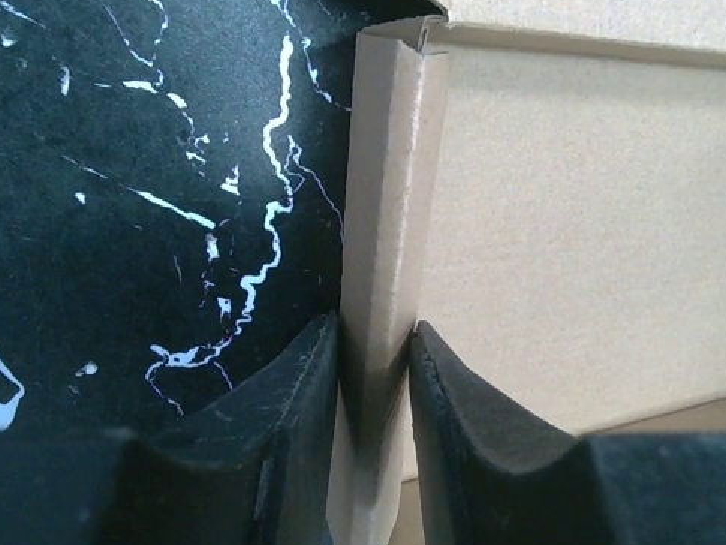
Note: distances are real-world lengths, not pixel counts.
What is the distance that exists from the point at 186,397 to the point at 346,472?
1.71 inches

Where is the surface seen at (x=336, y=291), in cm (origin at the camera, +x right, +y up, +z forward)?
(-0.7, -0.5, 14.8)

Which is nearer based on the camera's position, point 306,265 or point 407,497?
point 306,265

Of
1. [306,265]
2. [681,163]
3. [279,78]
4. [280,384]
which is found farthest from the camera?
[681,163]

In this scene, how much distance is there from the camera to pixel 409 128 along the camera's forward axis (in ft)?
0.35

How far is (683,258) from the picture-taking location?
0.614ft

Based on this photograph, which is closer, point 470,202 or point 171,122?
point 171,122

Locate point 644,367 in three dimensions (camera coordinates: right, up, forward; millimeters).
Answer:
(99, -33, 203)

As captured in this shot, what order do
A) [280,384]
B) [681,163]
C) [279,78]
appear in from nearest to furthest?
[280,384] < [279,78] < [681,163]

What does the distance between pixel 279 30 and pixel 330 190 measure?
3.6cm

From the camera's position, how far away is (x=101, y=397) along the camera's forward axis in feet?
0.44

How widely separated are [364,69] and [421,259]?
42mm

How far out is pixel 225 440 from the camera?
74 millimetres

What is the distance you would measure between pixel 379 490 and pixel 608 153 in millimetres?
106

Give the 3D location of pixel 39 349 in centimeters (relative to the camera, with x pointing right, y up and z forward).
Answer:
(-6.8, -1.6, 12.5)

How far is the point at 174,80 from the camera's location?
0.11m

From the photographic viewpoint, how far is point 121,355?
5.23 inches

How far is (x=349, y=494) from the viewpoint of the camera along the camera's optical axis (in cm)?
14.8

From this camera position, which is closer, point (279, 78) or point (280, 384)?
point (280, 384)

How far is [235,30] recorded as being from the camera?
114mm

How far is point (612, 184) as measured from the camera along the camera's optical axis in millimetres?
161

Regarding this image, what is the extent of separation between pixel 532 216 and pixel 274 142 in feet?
0.23

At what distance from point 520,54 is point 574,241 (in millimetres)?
58
